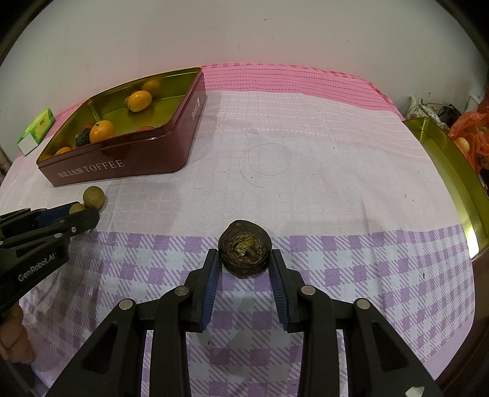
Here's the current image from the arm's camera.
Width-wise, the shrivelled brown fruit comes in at 34 mm.
